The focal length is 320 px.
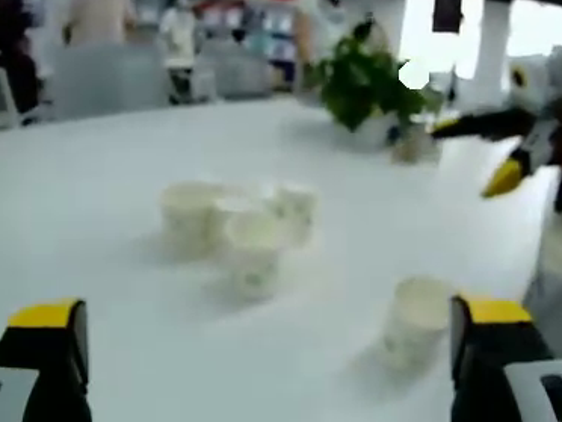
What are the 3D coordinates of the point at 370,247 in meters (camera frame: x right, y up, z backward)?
(0.137, -0.058, -0.479)

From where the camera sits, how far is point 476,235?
52.5cm

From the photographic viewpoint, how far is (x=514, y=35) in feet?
11.554

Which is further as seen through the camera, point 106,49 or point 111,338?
point 106,49

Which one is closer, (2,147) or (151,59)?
(2,147)

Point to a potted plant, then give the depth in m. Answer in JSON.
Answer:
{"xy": [364, 83], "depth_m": 0.732}

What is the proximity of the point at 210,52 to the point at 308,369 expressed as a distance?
9.149ft

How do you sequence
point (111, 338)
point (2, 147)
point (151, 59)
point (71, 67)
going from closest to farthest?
point (111, 338) < point (2, 147) < point (71, 67) < point (151, 59)

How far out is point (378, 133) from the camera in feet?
2.840

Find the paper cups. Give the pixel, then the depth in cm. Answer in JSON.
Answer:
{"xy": [236, 224], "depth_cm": 36.0}

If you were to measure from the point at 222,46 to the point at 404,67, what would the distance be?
2.285 m

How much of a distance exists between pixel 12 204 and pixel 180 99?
8.441 feet

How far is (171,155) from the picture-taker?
719 millimetres

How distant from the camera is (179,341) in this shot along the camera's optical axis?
0.984 ft

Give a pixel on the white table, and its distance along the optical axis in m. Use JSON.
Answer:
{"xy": [77, 247], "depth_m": 0.388}

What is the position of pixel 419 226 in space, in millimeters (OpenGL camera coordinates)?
(249, -33, -544)

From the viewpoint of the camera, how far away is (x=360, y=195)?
0.630 metres

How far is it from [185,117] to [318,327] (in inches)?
35.09

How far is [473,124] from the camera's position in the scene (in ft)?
1.114

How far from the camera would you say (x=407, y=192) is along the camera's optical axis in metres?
0.661
